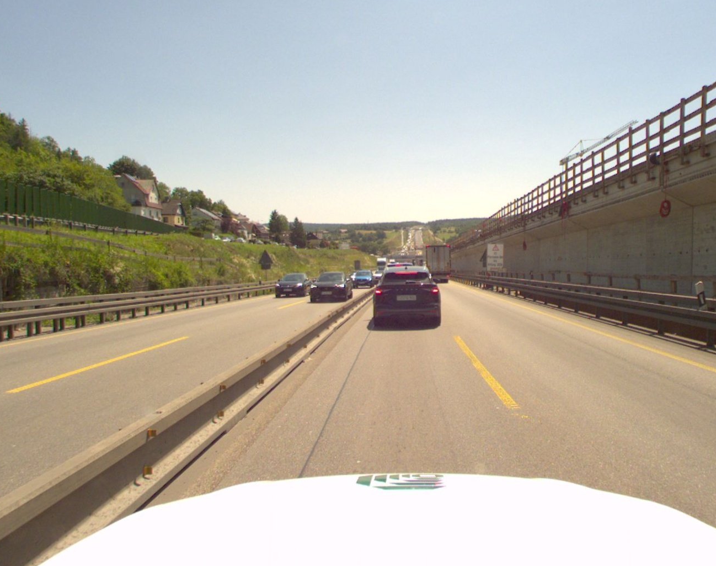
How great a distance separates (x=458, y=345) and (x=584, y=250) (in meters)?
19.4

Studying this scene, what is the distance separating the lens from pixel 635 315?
14.6 meters

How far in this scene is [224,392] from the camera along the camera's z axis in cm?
549

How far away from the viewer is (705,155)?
13.8 m

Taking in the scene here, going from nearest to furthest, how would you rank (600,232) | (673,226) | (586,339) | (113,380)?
(113,380) < (586,339) < (673,226) < (600,232)

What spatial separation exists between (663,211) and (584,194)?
555 centimetres

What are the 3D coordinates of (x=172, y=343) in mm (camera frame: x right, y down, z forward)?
(-4015, 1298, 12120)

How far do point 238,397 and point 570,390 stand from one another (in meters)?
3.99

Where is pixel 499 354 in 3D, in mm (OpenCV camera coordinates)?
(2511, 1233, 9243)

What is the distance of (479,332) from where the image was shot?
12258 mm

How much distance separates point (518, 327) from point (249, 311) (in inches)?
453

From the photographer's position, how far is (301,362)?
9.11 meters

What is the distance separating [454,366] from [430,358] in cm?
84

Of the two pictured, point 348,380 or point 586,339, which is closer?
point 348,380

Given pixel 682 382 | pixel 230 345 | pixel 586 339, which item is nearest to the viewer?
pixel 682 382

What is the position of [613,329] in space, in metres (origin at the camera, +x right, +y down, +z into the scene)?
(6.13, 1.09, 12.39)

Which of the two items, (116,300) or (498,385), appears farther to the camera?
(116,300)

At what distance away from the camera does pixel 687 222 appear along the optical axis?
16823mm

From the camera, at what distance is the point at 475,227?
63.4 metres

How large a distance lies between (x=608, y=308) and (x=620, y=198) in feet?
18.0

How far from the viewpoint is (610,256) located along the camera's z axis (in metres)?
23.5

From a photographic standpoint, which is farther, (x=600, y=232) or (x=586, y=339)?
(x=600, y=232)

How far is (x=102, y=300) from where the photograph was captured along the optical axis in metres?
20.7
